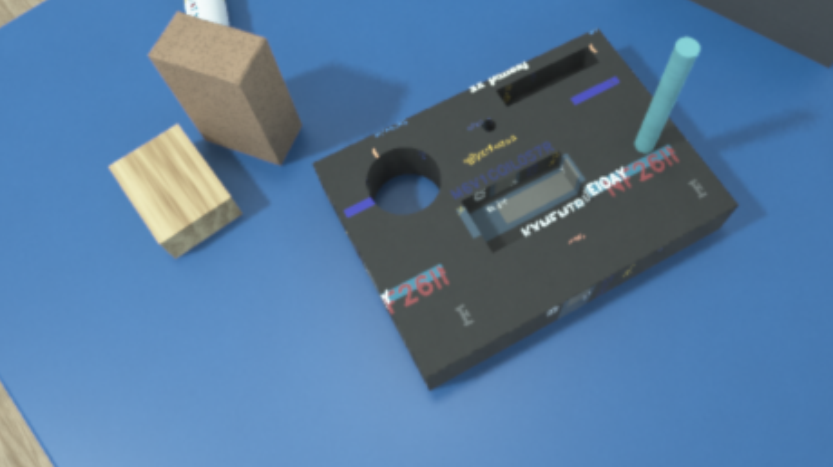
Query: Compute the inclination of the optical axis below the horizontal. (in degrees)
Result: 67
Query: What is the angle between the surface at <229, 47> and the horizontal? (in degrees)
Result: 0
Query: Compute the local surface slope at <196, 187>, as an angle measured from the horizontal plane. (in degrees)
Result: 0
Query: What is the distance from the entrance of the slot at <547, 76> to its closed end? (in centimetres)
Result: 1.4
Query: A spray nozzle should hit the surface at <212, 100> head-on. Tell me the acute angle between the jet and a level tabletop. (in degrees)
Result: 0
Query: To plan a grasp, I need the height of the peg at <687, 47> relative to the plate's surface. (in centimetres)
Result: 6.4
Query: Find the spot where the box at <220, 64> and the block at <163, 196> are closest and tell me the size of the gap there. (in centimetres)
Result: 0.6
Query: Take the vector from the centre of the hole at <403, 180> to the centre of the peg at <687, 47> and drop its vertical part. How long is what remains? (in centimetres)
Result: 9.8
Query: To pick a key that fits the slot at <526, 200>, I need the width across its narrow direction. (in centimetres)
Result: 2.5
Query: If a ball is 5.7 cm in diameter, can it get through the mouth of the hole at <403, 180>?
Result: nope
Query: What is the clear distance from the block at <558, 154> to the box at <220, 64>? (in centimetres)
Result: 2.2
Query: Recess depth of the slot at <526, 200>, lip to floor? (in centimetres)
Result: 1.1
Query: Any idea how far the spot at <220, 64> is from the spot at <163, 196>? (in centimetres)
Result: 6.6
